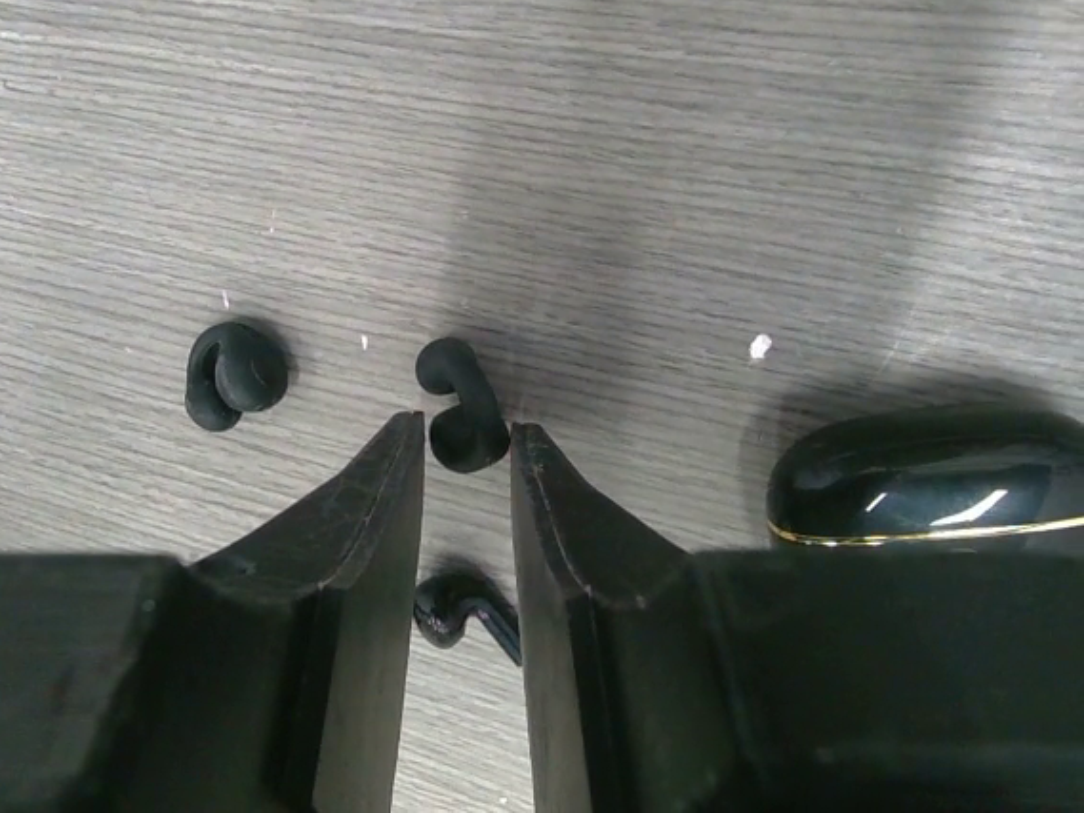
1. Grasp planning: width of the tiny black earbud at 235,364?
0.025 m
